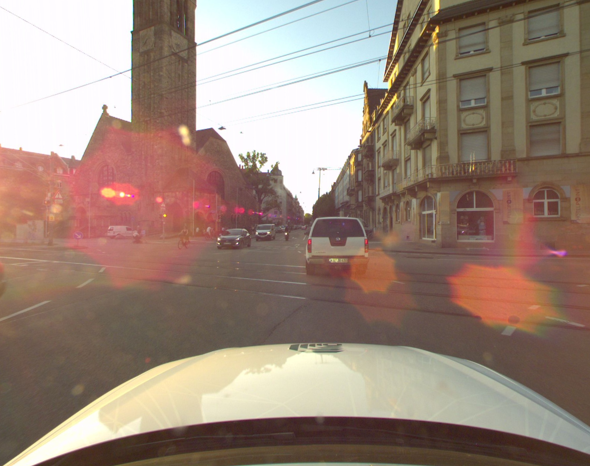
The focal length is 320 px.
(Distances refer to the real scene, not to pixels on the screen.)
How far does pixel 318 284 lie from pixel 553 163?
18.7 m

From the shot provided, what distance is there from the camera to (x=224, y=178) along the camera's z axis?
65.1 m

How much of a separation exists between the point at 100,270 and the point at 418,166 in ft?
76.4

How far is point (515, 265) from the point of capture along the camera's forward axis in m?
12.5

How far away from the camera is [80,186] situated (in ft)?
193

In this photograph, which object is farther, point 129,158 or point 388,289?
point 129,158

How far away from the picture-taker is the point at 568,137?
1800 cm

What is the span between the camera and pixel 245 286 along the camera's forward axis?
27.3 ft

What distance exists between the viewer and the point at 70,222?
54299 mm

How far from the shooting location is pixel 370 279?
29.1ft

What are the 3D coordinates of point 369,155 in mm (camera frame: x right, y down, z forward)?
(10693, -10879, 44893)

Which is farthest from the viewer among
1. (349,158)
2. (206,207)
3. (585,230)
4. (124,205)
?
(349,158)

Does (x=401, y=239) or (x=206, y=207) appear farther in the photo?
(x=206, y=207)

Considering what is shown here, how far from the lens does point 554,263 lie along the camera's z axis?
13.3 metres

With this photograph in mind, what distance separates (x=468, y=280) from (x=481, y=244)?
13.9 m

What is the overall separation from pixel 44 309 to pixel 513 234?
22.6 meters

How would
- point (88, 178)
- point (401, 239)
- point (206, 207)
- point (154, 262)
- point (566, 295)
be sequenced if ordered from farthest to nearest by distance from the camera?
point (88, 178) → point (206, 207) → point (401, 239) → point (154, 262) → point (566, 295)

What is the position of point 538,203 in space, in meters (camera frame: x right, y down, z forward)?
(18.19, -2.18, 23.02)

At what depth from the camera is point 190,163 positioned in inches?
2144

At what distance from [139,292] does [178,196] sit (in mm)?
42456

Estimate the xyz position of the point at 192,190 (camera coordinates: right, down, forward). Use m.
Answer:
(-14.85, -6.20, 47.74)

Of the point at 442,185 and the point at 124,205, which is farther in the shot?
the point at 124,205

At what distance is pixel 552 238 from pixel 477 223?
4.06m
